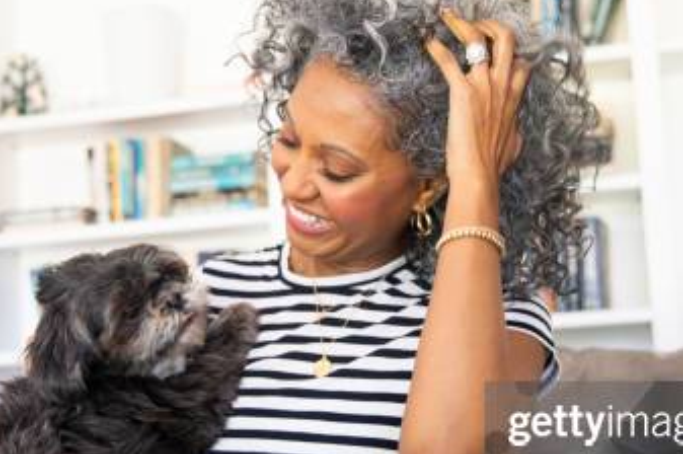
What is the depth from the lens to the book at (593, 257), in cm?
294.7
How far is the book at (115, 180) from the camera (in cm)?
328.9
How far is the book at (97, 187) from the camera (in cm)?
330.7
